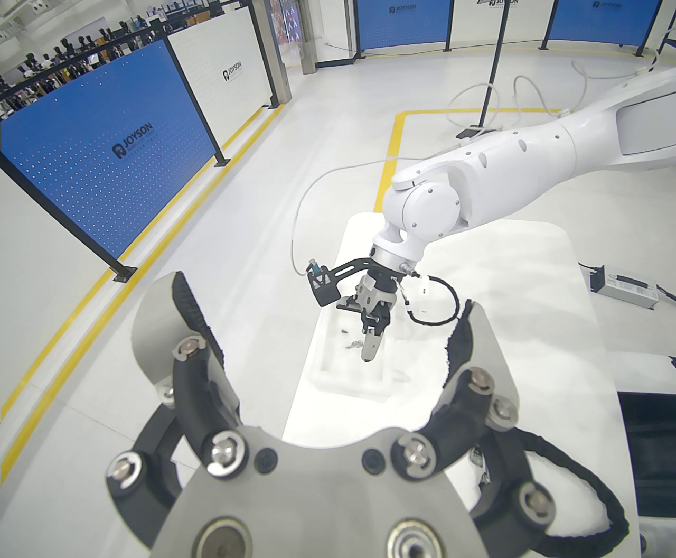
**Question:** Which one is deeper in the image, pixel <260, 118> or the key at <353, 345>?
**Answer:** Pixel <260, 118>, I'd say.

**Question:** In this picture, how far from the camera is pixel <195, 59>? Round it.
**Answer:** The camera is 210 cm from pixel <195, 59>.

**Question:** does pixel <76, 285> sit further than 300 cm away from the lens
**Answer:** Nope.

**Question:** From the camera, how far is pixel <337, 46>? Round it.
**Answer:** 396 cm.

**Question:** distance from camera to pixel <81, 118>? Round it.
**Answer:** 140 cm, roughly.

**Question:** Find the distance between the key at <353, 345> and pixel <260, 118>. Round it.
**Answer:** They're about 369 cm apart.

